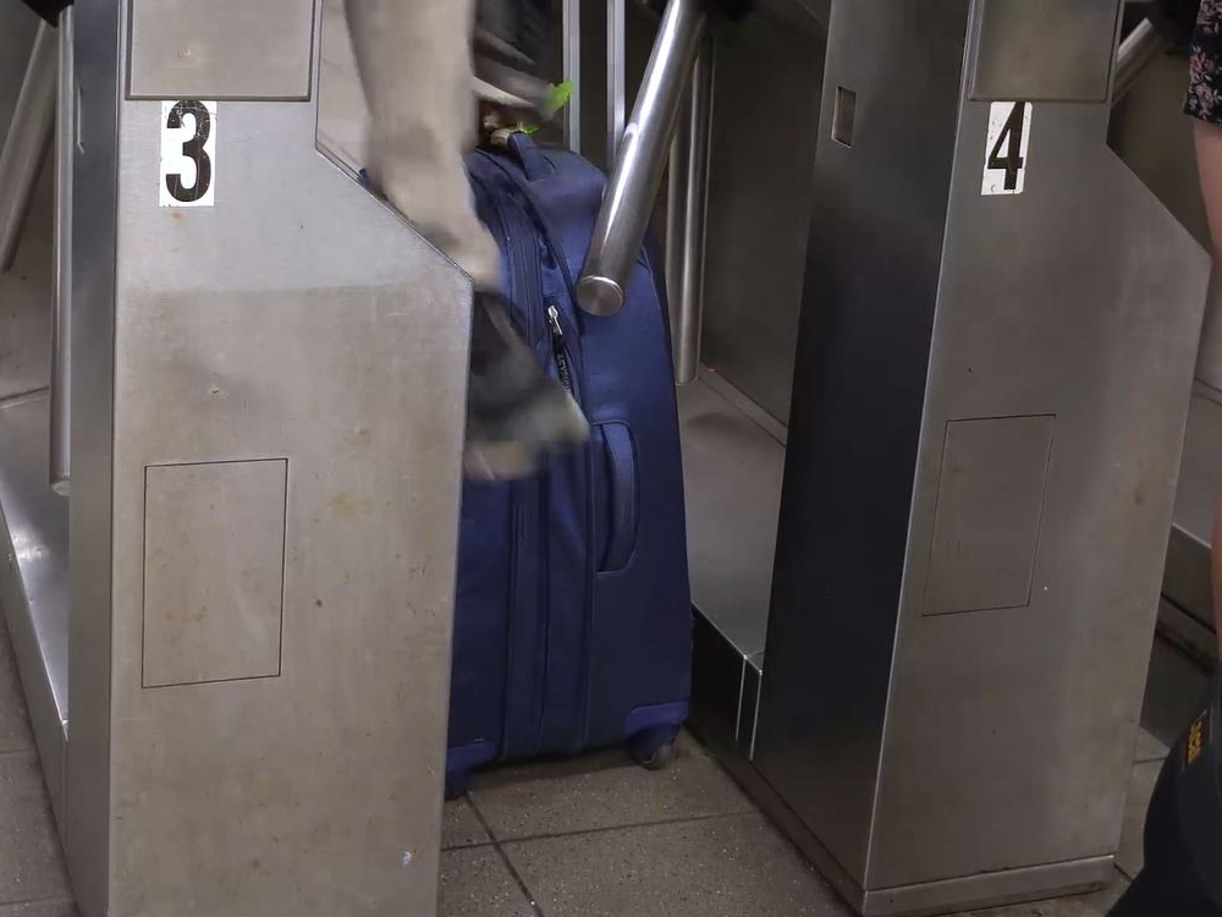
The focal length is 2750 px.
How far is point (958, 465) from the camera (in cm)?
226.4
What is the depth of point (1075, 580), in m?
2.342
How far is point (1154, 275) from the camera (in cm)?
227.2
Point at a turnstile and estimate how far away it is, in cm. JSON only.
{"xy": [909, 306], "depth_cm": 224.7}
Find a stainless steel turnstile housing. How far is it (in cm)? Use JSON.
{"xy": [205, 399], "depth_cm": 199.1}
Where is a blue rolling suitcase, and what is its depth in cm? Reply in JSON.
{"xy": [573, 517], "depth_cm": 248.1}
